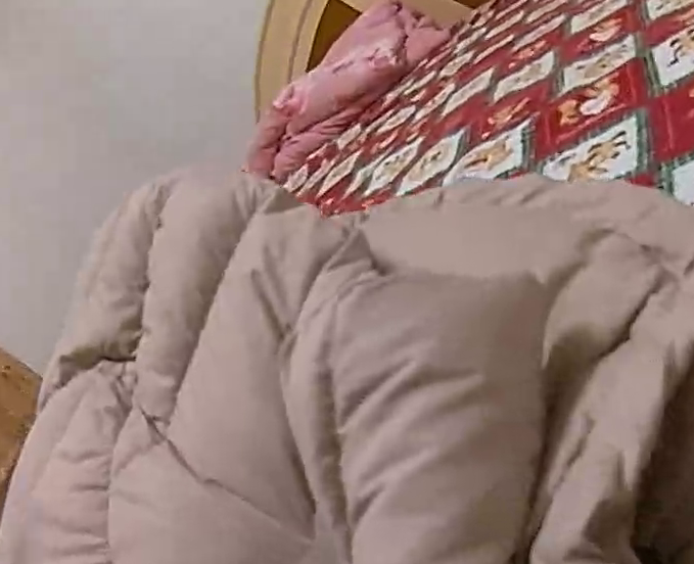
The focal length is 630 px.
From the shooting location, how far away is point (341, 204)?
2.627 feet

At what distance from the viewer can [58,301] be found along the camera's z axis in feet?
6.45

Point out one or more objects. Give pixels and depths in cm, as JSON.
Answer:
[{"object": "pale pink puffer jacket", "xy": [416, 348], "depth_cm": 9.3}]

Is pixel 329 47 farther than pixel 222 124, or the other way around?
pixel 222 124

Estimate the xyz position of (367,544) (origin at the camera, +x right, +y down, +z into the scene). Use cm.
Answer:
(0.2, 3.7, 8.4)

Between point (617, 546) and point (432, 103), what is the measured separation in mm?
863

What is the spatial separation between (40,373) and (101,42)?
1196 millimetres

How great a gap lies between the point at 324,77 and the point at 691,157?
1302 millimetres

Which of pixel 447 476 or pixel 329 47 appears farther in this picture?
pixel 329 47

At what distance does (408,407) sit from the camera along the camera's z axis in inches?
3.51

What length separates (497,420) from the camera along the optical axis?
0.09 m

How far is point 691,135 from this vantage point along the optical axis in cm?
28.8

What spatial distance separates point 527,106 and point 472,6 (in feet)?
4.28

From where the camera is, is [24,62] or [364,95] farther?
[24,62]

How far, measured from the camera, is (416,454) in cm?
8.6

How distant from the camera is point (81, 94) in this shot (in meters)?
2.27

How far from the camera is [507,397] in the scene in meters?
0.09

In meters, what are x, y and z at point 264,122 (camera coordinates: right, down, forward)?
(-0.231, -0.424, 1.613)
